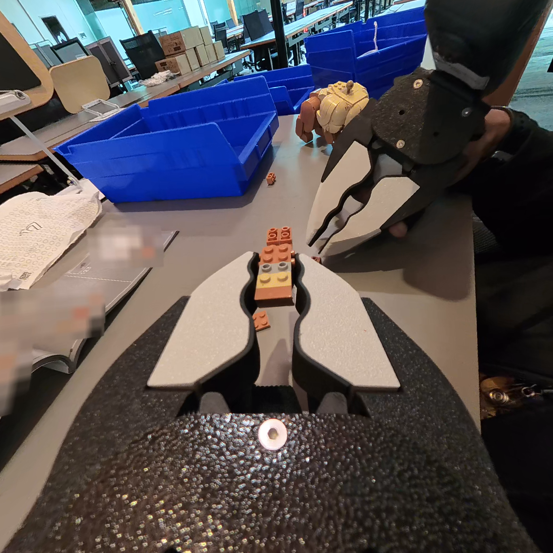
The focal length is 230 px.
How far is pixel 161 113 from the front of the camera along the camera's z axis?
1.543ft

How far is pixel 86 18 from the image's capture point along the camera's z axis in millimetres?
4545

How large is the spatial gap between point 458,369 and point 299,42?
5.22 metres

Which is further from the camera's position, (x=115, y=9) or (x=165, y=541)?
(x=115, y=9)

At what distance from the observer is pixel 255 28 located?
3.67 m

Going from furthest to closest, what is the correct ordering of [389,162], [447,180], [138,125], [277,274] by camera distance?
[138,125] → [389,162] → [447,180] → [277,274]

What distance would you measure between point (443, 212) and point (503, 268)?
77 mm

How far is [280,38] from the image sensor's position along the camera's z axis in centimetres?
118.1

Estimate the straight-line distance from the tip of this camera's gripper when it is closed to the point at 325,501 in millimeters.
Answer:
114

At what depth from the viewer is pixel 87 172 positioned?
37.4cm

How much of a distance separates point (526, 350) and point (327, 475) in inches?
6.82

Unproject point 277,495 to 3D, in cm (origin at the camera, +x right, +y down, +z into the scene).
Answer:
(0.0, 3.9, 4.1)

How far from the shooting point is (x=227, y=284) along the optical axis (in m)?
0.10

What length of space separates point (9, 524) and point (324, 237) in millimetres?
315

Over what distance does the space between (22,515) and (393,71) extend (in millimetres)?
962

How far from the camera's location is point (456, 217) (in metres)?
0.24

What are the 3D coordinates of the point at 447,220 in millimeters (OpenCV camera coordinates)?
(174, -57, 236)

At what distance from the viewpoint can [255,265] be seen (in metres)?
0.12

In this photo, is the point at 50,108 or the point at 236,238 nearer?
the point at 236,238

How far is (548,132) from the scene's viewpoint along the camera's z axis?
0.633 feet

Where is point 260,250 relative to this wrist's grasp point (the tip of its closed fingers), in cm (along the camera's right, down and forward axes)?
(-1.8, -1.8, 12.2)

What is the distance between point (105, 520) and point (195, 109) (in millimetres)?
562

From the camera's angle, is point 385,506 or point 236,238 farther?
point 236,238

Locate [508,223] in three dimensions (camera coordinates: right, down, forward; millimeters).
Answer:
(226, -52, 226)

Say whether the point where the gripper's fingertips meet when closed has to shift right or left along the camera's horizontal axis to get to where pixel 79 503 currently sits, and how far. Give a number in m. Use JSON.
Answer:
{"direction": "left", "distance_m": 0.033}

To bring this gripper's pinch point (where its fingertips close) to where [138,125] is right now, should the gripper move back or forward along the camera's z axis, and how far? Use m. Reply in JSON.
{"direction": "forward", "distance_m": 0.329}

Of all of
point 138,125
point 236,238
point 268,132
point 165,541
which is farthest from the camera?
point 138,125
